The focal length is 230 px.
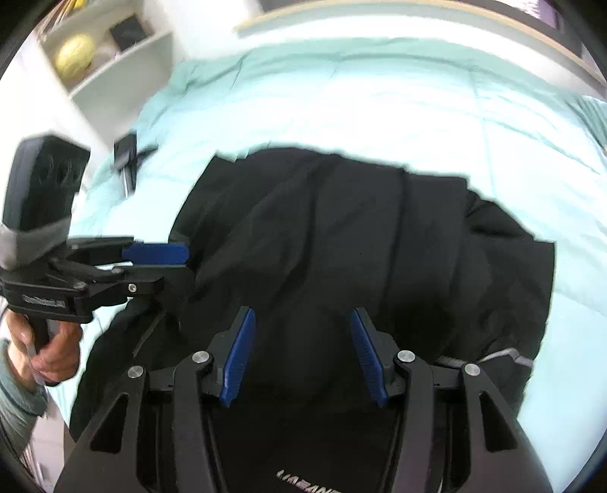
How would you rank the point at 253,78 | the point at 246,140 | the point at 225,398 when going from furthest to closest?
the point at 253,78 > the point at 246,140 > the point at 225,398

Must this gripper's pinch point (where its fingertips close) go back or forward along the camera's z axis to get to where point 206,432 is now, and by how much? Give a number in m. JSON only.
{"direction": "back", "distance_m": 0.086}

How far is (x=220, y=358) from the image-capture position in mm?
75

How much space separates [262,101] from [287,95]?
57 millimetres

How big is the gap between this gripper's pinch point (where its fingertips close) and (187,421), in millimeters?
91

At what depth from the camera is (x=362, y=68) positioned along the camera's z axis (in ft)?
1.423

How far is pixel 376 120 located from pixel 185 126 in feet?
1.551

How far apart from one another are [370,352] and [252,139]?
0.386 metres

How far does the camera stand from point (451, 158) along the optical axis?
0.827 feet

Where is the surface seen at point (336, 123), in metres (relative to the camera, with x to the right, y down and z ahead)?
(0.053, -0.210, 0.338)

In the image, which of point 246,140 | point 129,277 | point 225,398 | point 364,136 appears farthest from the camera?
point 246,140

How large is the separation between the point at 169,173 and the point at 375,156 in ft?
1.234

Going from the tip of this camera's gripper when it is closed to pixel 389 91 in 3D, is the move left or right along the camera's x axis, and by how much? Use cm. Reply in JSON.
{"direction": "right", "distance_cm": 17.0}

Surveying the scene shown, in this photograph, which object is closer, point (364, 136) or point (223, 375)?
point (223, 375)

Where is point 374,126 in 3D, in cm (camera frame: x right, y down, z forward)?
(11.0, -19.6, 31.5)

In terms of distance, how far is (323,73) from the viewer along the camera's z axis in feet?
1.518

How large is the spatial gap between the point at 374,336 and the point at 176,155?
19.94 inches

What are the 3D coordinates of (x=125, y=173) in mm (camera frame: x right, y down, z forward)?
(-418, -183, 406)

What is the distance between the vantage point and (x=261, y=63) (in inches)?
22.23

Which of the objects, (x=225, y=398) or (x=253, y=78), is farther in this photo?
(x=253, y=78)

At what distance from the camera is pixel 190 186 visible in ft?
1.137

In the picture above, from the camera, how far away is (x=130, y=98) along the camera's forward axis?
28.26 inches

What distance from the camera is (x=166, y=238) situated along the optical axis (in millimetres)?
301

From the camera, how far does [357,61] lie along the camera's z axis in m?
0.455

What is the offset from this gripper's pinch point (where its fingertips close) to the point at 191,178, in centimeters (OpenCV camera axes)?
(-19.5, -16.4, 22.7)

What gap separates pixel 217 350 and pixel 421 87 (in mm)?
548
